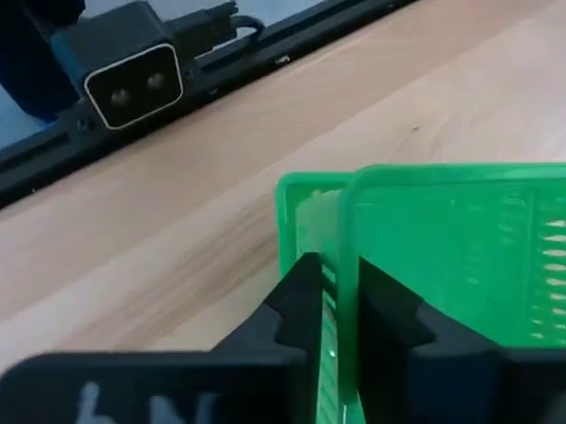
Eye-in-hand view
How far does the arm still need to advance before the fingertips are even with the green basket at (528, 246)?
5 centimeters.
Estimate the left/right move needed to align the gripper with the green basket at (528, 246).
Right 9 centimeters.
